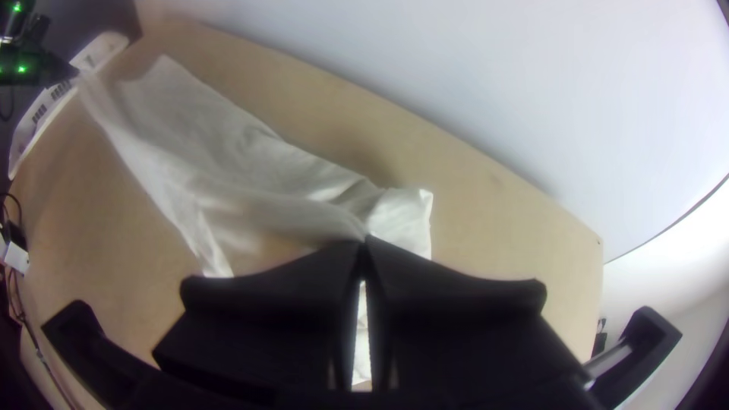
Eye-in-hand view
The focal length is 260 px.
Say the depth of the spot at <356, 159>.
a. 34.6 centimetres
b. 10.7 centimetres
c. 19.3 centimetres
a
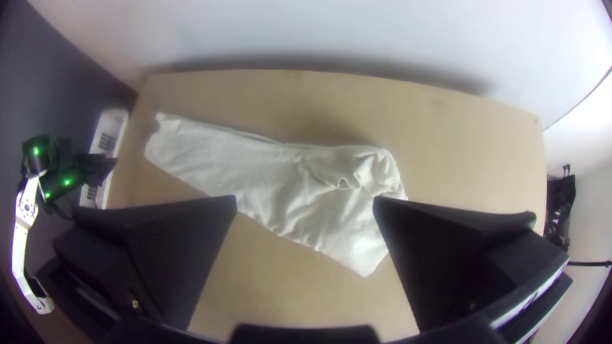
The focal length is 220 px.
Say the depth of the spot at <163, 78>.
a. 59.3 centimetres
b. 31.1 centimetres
a
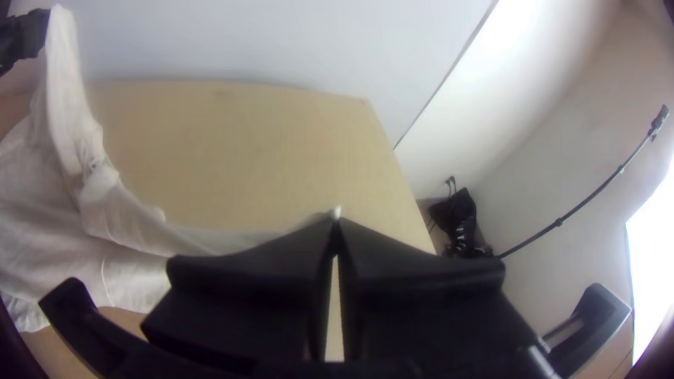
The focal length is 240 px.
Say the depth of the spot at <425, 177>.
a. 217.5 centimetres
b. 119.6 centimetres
b
